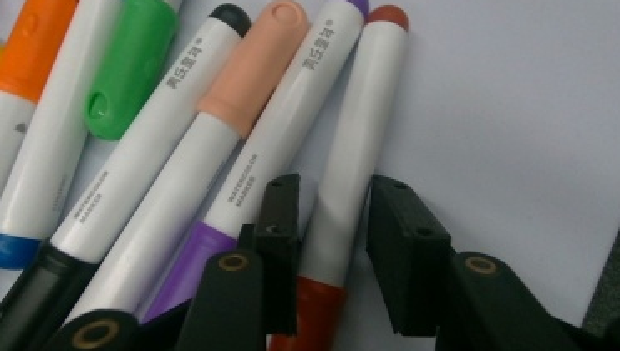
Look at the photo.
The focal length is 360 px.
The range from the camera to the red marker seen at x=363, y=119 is 10.8 centimetres.
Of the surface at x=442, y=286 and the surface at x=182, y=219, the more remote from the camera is the surface at x=182, y=219.
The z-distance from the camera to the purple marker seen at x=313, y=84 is 10.7 centimetres.
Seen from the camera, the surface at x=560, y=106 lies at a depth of 12.1 centimetres.
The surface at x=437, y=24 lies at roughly 12.8 centimetres from the camera.
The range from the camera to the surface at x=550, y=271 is 10.9 centimetres.
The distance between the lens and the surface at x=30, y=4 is 11.2 centimetres.
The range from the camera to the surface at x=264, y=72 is 10.6 centimetres.
